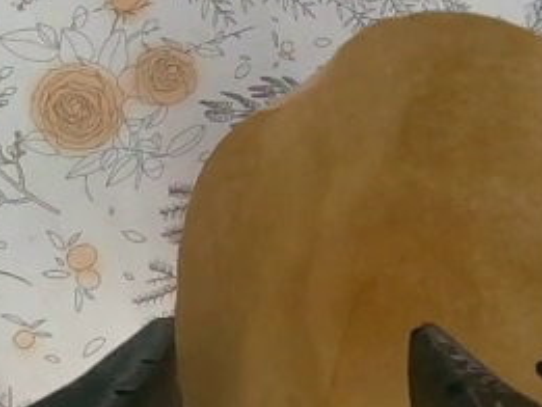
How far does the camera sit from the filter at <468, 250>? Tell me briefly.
16.8 cm or so.
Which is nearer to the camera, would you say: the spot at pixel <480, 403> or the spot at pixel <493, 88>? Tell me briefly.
Going with the spot at pixel <480, 403>.
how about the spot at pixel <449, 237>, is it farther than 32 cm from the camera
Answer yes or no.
No
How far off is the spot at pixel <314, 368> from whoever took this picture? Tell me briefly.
About 15.7 cm from the camera.
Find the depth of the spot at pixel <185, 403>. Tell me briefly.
13.6 cm or so.
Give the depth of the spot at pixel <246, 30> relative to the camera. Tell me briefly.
Maybe 37.1 cm.
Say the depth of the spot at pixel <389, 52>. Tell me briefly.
Estimated at 14.3 cm.
